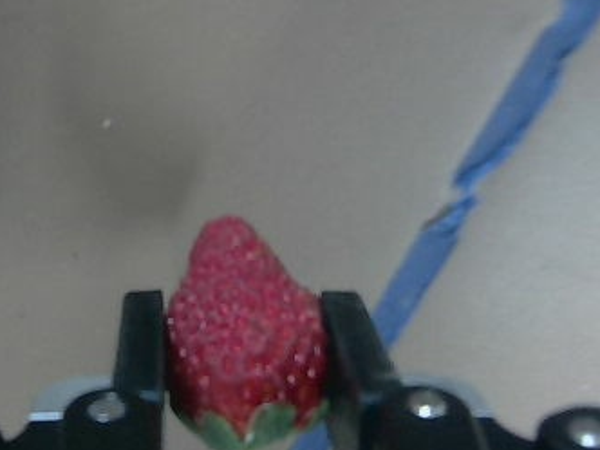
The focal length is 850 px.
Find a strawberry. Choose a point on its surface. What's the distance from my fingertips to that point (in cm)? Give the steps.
Where the fingertips would meet: at (243, 347), depth ~ 15.9 cm
Strawberry: at (246, 333), depth ~ 13.9 cm
Forward = object depth - fingertip depth = 13.9 - 15.9 = -2.0 cm
Right of the fingertips ~ -0.1 cm
Down from the fingertips ~ -0.7 cm
Distance = sqrt(forward**2 + right**2 + down**2) = sqrt((-2.0)**2 + (-0.1)**2 + (-0.7)**2) = 2.1 cm
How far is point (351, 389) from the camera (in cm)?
12.5
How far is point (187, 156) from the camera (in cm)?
16.2
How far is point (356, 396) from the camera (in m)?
0.122
